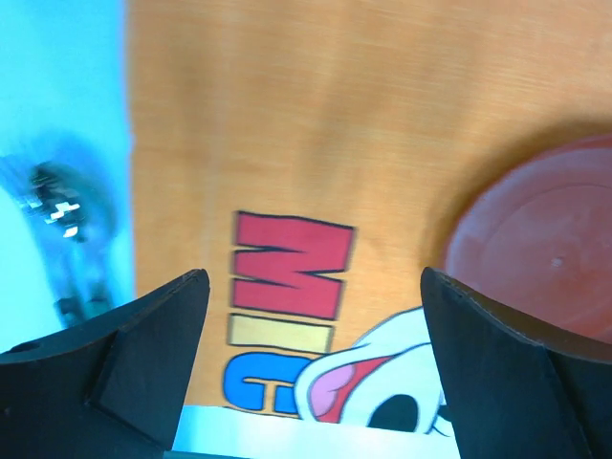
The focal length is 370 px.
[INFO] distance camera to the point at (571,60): 19.1 cm
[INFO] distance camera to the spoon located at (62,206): 20.4 cm
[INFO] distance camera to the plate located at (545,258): 23.8 cm
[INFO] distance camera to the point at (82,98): 20.1 cm
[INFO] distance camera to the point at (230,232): 23.2 cm
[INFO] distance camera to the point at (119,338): 8.3 cm
